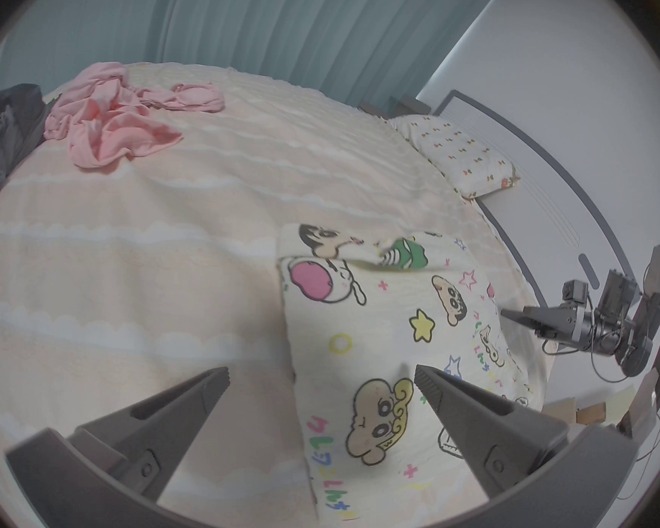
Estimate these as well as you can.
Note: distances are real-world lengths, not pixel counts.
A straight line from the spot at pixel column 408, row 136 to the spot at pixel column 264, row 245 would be 1.064 metres long.
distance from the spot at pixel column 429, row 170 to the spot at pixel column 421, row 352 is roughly 0.744 metres
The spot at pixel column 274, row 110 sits 0.362 metres from the camera.
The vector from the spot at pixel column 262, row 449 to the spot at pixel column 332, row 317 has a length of 0.083 metres.
